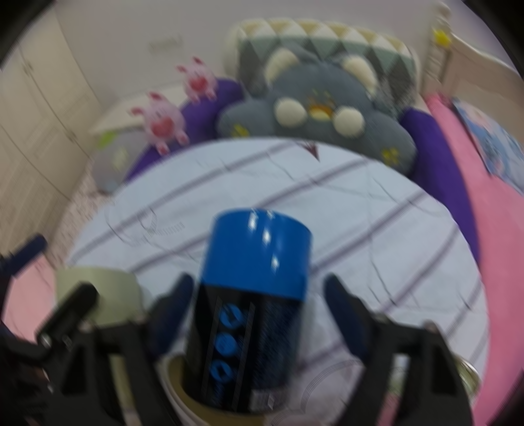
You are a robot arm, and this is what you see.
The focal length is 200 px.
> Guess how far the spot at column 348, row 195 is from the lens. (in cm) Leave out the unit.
17.0
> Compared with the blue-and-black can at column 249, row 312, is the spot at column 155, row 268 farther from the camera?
yes
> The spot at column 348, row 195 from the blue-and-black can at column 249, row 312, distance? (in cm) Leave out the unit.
13.8
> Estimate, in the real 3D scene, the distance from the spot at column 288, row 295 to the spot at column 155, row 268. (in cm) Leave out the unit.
12.7
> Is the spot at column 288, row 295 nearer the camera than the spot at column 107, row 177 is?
yes
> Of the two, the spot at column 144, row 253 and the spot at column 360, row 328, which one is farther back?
spot at column 144, row 253
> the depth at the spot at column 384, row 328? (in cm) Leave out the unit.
6.2
